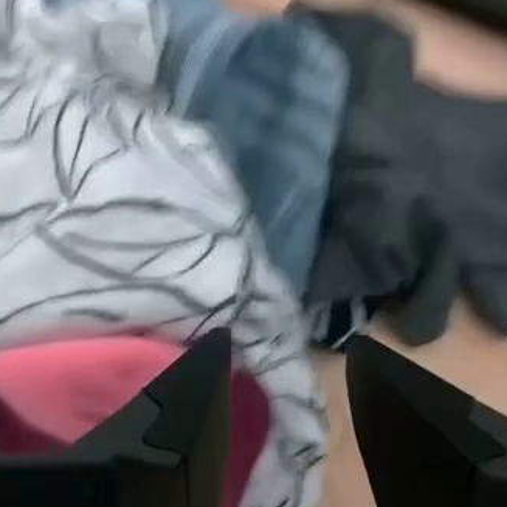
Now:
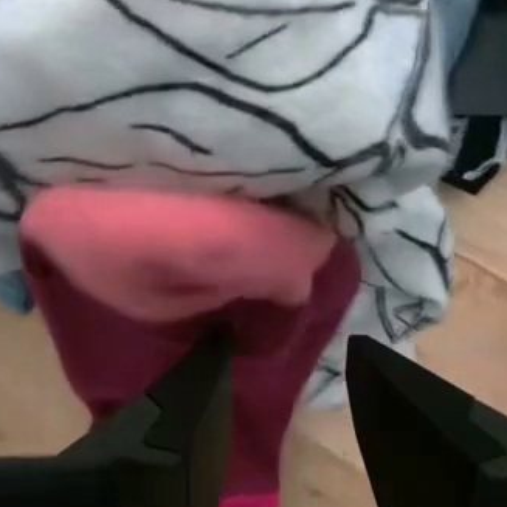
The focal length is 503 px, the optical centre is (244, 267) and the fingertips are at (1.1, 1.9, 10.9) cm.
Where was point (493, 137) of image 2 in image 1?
[350, 312]
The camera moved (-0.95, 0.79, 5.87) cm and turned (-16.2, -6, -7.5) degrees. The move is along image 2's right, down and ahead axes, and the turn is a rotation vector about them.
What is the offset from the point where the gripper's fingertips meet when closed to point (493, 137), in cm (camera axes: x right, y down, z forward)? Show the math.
In image 1: (350, 312)
Lens distortion: small
Corrected for the turn = (350, 312) rotated by (16.2, 6, 7.5) degrees = (411, 186)
Disparity in x = 411 - 493 = -82 px
Pixels from centre = 411 - 244 = 167 px
Depth = (focal length * move right - pixels from centre * move ahead) / disparity = (503 * (-0.95) - 167 * 5.87) / (-82) = (-477.85 - 980.29) / (-82) = -1458.14 / (-82) = 17.8 cm
Right of the camera = (x - centre x) * depth / focal length = (493 - 244) * 17.8 / 503 = 8.8 cm
Down from the camera = (y - centre y) * depth / focal length = (137 - 267) * 17.8 / 503 = -4.6 cm
Offset = (right, down, depth) - fingertips = (8.8, -4.6, 17.8) - (1.1, 1.9, 10.9) = (7.7, -6.5, 6.9) cm
Would the fingertips close on that exact spot? no
